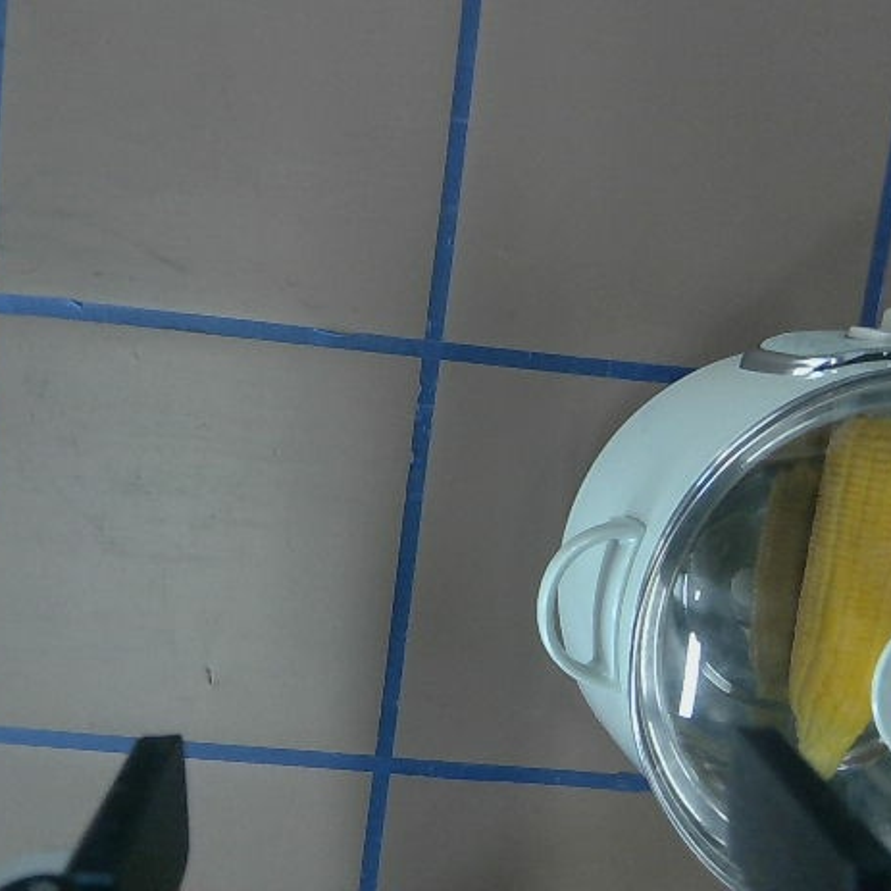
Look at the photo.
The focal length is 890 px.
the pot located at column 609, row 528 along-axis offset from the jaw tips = 22.3cm.
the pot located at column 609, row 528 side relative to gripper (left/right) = Right.
